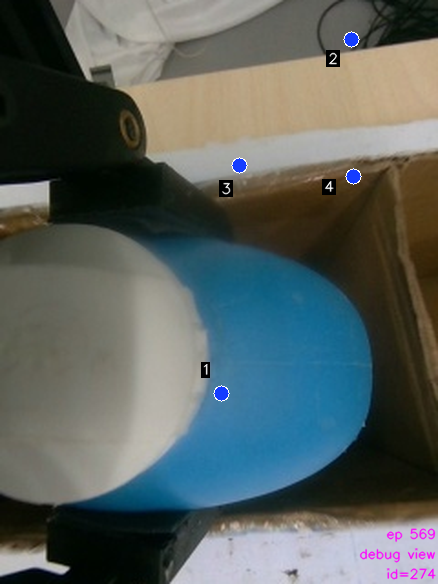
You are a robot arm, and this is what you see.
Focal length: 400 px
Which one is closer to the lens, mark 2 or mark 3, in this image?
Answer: mark 3
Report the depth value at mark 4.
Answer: approximately 4.9 inches
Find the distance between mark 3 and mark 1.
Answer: approximately 10.8 inches
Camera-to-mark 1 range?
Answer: approximately 2.8 inches
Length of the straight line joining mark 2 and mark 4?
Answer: approximately 48.8 inches
